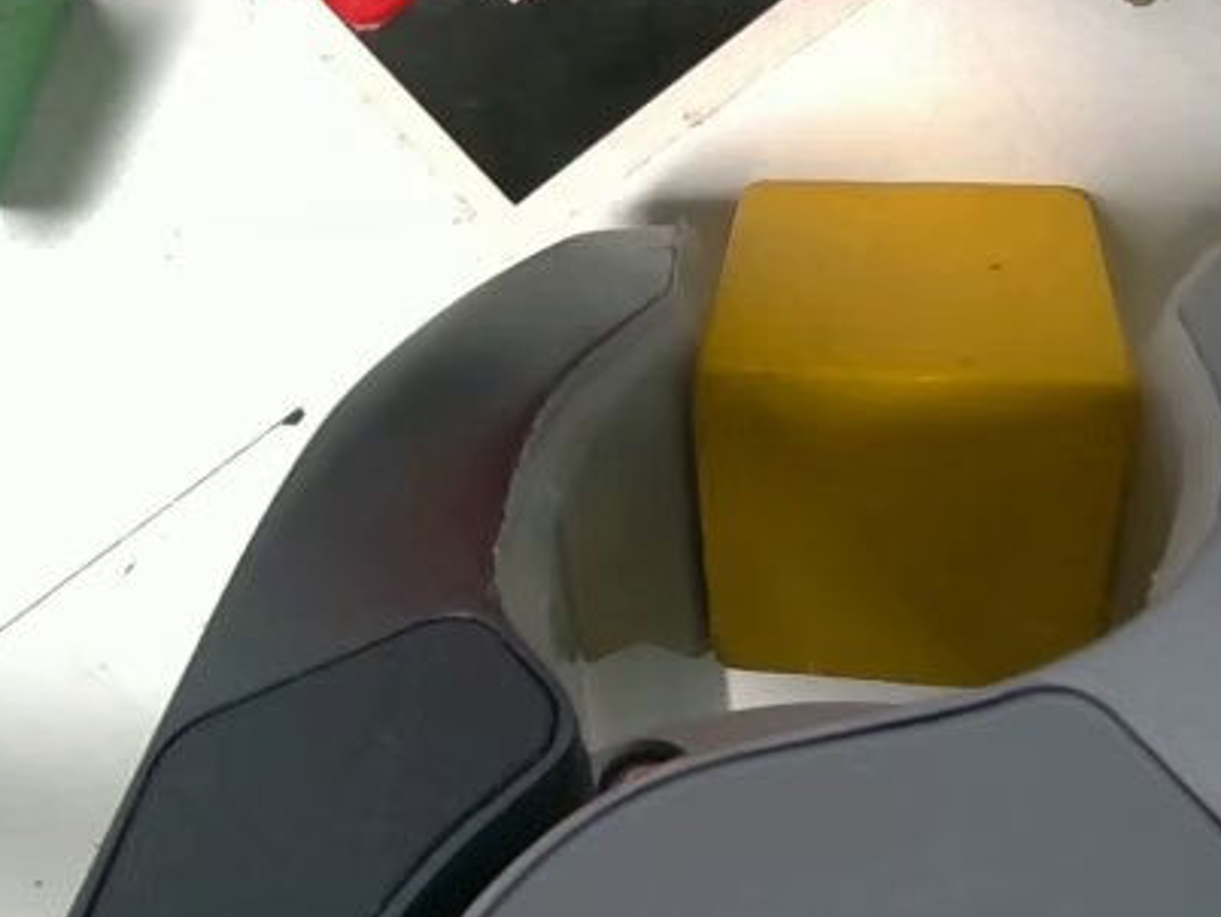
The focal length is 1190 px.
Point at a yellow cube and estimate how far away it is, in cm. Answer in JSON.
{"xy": [915, 378], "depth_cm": 10.5}
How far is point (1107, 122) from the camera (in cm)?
13.1
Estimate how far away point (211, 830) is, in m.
0.065
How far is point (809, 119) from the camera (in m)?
0.137
